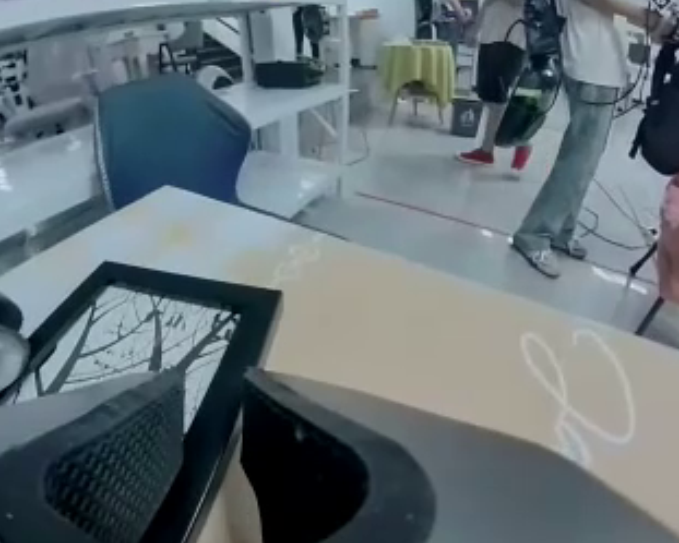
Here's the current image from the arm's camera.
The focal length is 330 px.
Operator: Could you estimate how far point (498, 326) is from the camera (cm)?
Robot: 19.2 cm
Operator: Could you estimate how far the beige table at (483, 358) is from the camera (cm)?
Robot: 17.6 cm
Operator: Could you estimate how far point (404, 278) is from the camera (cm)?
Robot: 21.0 cm
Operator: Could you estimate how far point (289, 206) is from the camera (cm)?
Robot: 149.9 cm
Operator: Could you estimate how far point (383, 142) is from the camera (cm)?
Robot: 266.6 cm
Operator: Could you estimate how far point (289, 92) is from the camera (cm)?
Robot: 135.7 cm
